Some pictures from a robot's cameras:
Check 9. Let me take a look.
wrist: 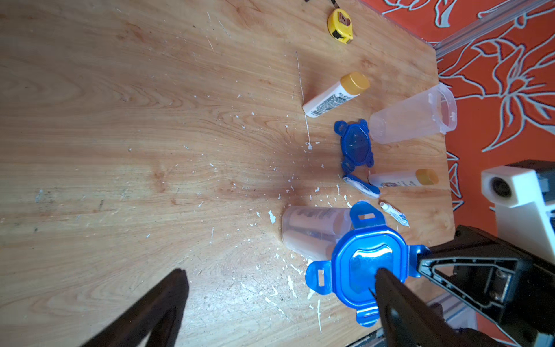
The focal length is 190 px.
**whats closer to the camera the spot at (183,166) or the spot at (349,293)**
spot at (349,293)

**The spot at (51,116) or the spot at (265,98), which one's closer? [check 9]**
spot at (51,116)

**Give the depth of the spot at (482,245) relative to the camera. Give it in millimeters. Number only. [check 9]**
204

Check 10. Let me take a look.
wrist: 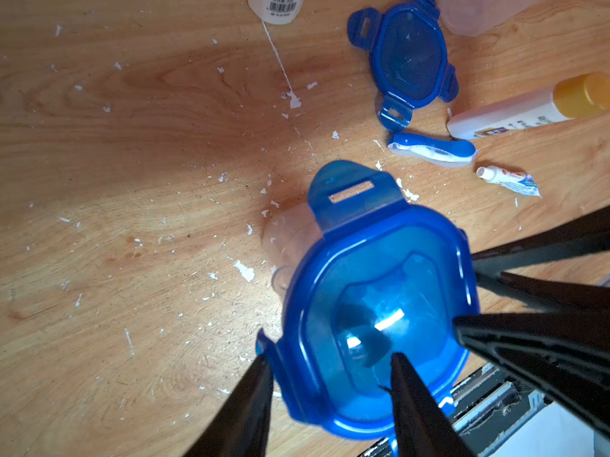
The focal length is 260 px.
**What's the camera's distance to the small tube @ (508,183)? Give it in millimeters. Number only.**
269

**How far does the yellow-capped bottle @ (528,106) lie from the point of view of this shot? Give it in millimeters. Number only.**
178

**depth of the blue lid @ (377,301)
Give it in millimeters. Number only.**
94

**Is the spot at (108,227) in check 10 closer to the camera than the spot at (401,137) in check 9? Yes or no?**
Yes

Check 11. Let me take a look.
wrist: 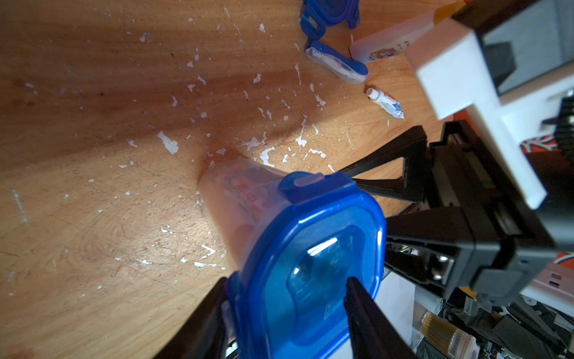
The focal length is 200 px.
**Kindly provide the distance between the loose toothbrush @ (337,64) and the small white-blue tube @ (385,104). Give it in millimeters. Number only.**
115

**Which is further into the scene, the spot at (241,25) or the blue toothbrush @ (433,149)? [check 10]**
blue toothbrush @ (433,149)

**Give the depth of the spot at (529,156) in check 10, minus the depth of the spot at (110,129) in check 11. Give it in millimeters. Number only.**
147

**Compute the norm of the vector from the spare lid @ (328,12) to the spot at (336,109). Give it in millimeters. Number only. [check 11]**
104

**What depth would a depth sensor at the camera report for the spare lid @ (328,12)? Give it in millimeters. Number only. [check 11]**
231

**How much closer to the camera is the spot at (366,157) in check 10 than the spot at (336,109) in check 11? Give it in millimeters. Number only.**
38

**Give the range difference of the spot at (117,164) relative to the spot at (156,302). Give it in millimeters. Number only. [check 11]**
-33

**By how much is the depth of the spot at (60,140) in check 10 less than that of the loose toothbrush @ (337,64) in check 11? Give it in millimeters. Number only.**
63

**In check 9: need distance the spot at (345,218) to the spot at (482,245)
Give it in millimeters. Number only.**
144

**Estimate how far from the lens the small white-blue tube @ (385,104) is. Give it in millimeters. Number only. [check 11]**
312

